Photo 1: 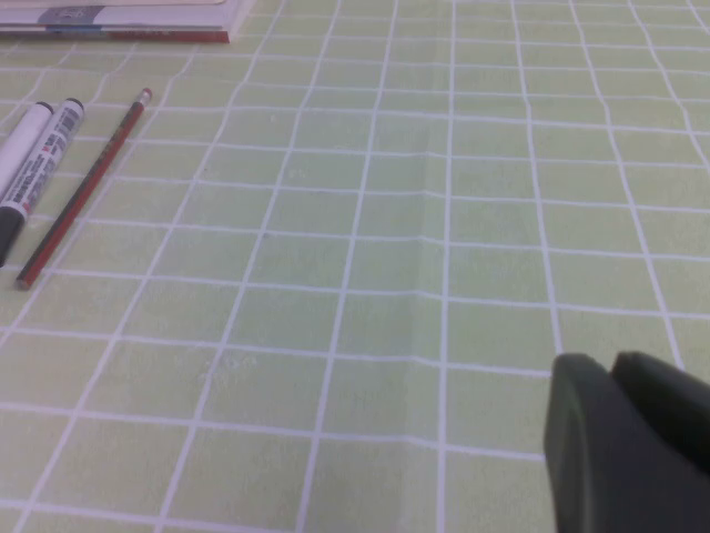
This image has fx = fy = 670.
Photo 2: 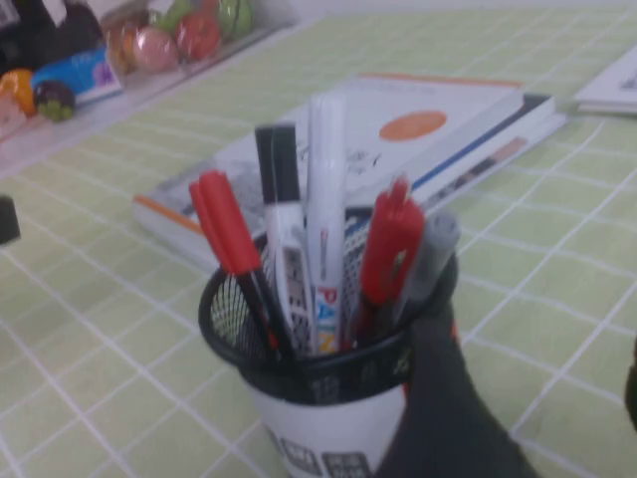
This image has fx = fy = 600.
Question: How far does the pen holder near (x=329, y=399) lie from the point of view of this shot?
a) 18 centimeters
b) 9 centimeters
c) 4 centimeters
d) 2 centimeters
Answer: a

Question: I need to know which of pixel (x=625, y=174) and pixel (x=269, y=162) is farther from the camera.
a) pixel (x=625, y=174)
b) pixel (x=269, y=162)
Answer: a

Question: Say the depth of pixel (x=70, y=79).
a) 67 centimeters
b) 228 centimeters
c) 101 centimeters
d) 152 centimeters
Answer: c

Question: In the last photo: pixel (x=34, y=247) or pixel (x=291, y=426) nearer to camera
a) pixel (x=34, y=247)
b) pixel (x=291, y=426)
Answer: b

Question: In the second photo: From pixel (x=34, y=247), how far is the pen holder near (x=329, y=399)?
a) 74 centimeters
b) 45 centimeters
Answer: b

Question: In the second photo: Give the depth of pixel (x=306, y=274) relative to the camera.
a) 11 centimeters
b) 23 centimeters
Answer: b

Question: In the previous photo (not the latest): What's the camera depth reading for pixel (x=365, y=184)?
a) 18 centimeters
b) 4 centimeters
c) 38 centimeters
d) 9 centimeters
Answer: c

